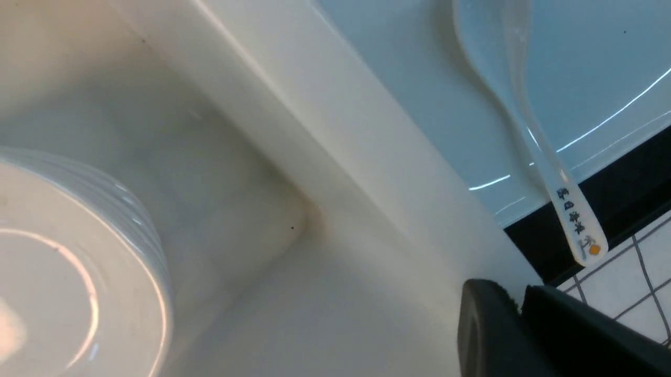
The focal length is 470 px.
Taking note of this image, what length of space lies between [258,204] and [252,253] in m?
0.026

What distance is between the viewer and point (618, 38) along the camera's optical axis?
0.880 ft

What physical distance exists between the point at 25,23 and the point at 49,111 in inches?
1.48

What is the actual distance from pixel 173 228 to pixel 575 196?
0.218 metres

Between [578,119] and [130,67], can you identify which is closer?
[130,67]

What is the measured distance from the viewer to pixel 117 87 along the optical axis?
8.50 inches

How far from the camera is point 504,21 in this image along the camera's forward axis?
245 millimetres

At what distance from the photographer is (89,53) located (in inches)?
8.30

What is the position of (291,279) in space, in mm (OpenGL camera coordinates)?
(-23, -42, -232)

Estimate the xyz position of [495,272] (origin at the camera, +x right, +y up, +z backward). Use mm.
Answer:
(37, -19, -112)

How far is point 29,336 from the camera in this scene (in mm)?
222

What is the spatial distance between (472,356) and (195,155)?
17.0cm

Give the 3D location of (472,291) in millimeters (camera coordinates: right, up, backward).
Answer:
(31, -22, -109)

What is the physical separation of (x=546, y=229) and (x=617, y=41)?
0.114 meters

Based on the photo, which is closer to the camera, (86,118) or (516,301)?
(516,301)

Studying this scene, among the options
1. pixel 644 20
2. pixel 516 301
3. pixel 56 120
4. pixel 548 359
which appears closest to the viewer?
pixel 548 359

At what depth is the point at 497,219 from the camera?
266 mm

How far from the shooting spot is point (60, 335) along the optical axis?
225 mm

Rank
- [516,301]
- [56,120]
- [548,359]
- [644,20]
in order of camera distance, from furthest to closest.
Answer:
1. [644,20]
2. [56,120]
3. [516,301]
4. [548,359]

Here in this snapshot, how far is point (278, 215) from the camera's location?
24.3 cm

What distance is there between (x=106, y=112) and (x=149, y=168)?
0.103 ft

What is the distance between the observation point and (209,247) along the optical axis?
0.782 ft
